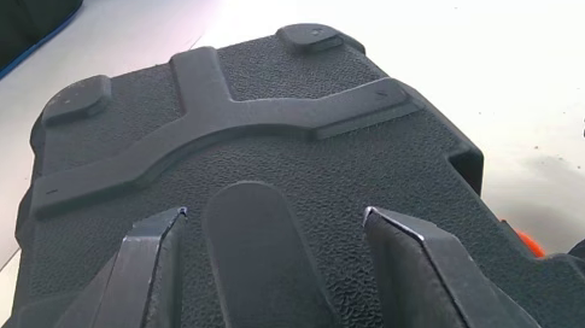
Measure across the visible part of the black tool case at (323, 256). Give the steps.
Actual size ≈ 14.9 cm
Opposite edges: (22, 256), (569, 256)
Apparent size = 569 − 22 = 547 px
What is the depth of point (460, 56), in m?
0.270
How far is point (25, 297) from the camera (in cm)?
13.6
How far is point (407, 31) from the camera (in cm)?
30.1
